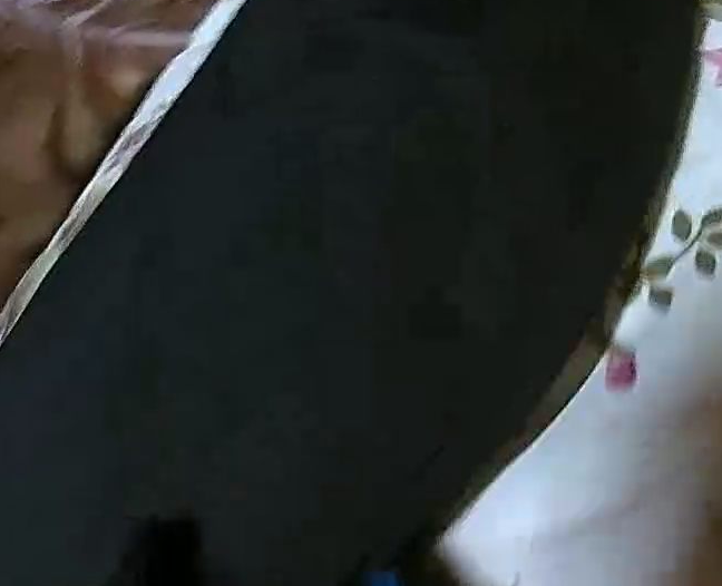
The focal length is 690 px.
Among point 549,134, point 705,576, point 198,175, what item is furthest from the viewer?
point 198,175

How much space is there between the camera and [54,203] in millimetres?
266

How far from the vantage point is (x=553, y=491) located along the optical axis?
0.100 metres

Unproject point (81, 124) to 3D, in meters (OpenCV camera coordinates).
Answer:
(-0.109, -0.069, 0.252)

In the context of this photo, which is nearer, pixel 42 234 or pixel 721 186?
pixel 721 186

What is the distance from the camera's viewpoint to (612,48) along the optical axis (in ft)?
0.409

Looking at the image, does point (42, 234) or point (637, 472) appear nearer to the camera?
point (637, 472)

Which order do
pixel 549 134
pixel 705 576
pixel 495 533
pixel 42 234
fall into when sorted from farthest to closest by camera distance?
1. pixel 42 234
2. pixel 549 134
3. pixel 495 533
4. pixel 705 576

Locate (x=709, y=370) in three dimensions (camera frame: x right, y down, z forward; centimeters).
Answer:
(5.2, 1.0, 9.3)

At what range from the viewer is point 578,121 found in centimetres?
12.3

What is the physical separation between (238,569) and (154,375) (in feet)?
0.176

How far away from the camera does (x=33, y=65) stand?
0.737 feet

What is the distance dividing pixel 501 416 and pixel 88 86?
0.698ft

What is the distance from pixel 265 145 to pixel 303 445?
78mm

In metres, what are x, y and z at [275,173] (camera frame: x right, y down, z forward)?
(-0.020, -0.028, 0.160)

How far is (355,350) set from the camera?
0.422ft

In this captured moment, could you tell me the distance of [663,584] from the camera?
0.274 ft

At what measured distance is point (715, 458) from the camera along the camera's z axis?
87 millimetres

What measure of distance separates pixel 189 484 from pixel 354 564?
0.142 feet

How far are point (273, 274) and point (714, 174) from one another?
0.091 m

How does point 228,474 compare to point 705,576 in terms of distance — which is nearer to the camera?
point 705,576

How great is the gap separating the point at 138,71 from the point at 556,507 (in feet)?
0.762

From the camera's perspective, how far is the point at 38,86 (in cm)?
23.1
